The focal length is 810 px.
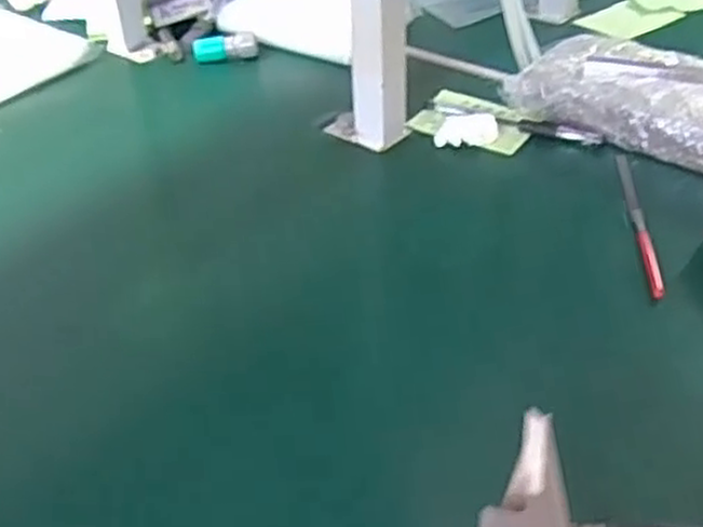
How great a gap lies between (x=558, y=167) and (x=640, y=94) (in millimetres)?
78

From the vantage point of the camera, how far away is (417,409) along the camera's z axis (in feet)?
2.304

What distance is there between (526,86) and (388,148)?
11.8 centimetres

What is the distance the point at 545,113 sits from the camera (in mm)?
639

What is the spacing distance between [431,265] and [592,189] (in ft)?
0.454

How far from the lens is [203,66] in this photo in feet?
2.488

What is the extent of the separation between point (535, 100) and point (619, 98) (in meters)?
0.064

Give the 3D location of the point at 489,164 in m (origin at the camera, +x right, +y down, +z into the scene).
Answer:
(0.106, -0.076, 0.630)

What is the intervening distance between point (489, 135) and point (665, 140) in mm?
123

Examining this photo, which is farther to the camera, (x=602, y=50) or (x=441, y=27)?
(x=441, y=27)

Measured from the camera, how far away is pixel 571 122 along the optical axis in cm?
62.8

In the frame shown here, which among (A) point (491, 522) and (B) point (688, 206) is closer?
(A) point (491, 522)

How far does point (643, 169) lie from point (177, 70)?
16.74 inches

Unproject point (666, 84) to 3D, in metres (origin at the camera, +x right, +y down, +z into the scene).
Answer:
(0.231, -0.131, 0.611)

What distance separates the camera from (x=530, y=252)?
644 millimetres

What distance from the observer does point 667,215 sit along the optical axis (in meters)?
0.612

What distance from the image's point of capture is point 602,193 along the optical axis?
61.6cm

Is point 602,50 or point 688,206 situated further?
point 602,50

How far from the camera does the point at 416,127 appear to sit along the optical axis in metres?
0.659

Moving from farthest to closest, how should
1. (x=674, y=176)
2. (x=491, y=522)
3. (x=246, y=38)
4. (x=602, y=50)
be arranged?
(x=246, y=38)
(x=602, y=50)
(x=674, y=176)
(x=491, y=522)

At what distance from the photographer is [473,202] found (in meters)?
0.643

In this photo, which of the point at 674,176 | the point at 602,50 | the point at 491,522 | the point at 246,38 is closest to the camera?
the point at 491,522

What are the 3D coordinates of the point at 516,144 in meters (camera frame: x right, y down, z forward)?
(0.126, -0.091, 0.631)
